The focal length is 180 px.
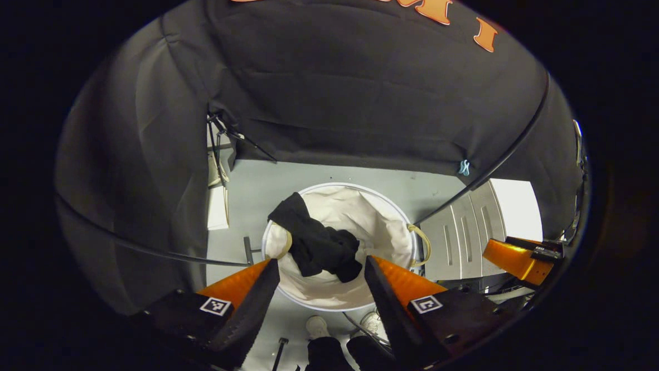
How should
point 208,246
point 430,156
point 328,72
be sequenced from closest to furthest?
point 328,72, point 208,246, point 430,156

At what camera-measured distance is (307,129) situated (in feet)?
2.869

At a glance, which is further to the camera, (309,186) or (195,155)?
(309,186)

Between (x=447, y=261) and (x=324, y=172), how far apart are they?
3.039ft

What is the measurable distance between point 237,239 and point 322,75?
95.8cm

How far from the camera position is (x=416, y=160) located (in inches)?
41.96

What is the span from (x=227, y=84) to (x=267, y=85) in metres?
0.198

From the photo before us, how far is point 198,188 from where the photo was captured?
2.396ft

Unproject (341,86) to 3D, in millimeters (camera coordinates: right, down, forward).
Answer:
(55, -461, 627)

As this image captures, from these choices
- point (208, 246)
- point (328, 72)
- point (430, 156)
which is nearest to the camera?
point (328, 72)

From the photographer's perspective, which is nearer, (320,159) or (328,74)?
(328,74)

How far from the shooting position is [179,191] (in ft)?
1.936

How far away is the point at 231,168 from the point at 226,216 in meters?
0.380

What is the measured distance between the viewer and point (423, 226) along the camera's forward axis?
0.905m

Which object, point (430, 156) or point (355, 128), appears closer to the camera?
point (355, 128)

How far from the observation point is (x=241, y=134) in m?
0.872

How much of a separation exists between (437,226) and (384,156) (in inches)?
21.81

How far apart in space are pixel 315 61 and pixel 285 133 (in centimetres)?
47.7

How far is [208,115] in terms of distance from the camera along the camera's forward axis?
638 mm

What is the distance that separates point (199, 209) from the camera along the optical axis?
0.743m

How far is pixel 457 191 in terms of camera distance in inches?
44.79

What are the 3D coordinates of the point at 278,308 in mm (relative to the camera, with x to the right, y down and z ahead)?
(-223, 644, 608)

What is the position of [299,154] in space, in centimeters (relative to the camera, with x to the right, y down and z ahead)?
(-17.9, -21.4, 105.1)
